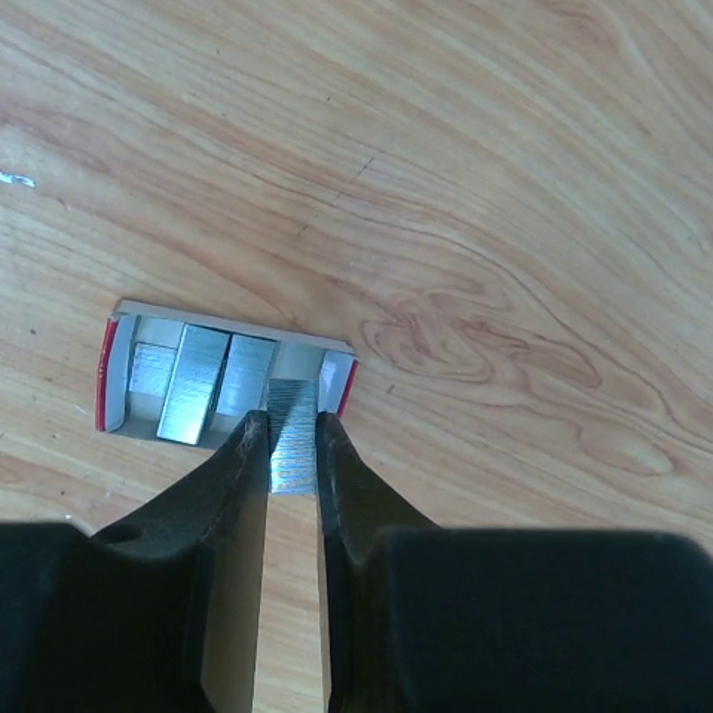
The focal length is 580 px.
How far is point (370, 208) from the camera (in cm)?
15.5
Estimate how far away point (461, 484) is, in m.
0.199
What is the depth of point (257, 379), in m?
0.166
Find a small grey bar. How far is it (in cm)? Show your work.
Location: (201, 349)
Endpoints: (171, 379), (214, 390)
Size in the image = sqrt((214 - 171)^2 + (390 - 379)^2) = 44 px
Physical size: about 1.2 cm
Depth = focal length * physical size / size in the image = 580 * 1.2 / 44 = 15.8 cm
